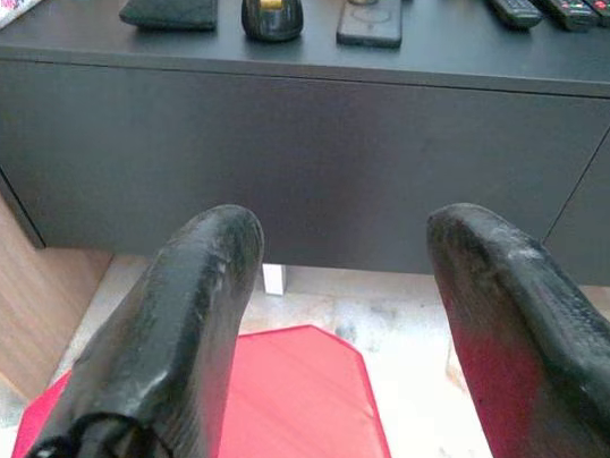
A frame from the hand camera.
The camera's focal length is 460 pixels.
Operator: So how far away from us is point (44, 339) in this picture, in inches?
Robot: 29.7 in.
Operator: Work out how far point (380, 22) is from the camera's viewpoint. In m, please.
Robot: 0.509 m.
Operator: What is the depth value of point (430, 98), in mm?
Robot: 480 mm.
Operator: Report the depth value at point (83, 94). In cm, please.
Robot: 51.8 cm.
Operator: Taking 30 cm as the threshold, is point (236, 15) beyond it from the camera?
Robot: Yes.
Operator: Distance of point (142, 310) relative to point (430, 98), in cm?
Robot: 47.1 cm.
